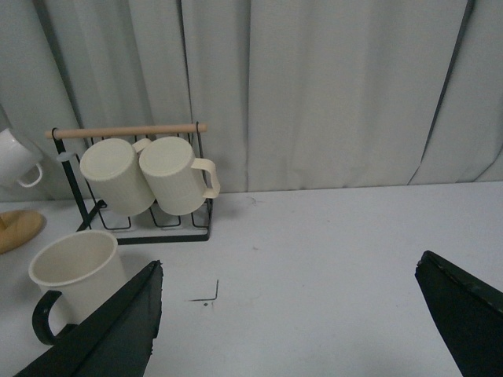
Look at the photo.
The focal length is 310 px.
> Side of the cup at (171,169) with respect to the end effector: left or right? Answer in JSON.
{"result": "left"}
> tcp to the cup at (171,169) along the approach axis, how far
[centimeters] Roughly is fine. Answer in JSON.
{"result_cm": 30}
